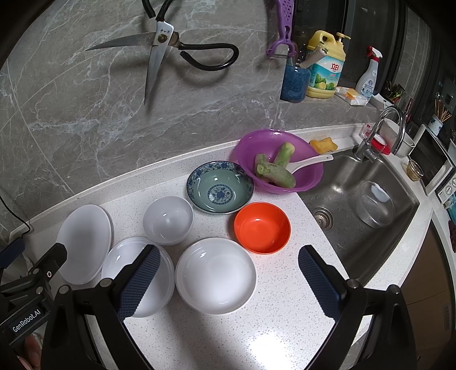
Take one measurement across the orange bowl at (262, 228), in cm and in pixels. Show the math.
Real size: about 11.3 cm
Edges: (261, 201), (261, 254)
Size in the image = 254 - 201 = 53 px
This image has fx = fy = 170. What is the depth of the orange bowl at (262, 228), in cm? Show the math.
Distance from the camera = focal length * real size / size in the image = 170 * 11.3 / 53 = 36.2 cm
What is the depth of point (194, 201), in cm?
38.0
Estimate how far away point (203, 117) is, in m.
0.346
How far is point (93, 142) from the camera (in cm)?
27.1
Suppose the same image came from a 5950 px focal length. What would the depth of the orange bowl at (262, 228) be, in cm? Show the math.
Distance from the camera = focal length * real size / size in the image = 5950 * 11.3 / 53 = 1268.6 cm
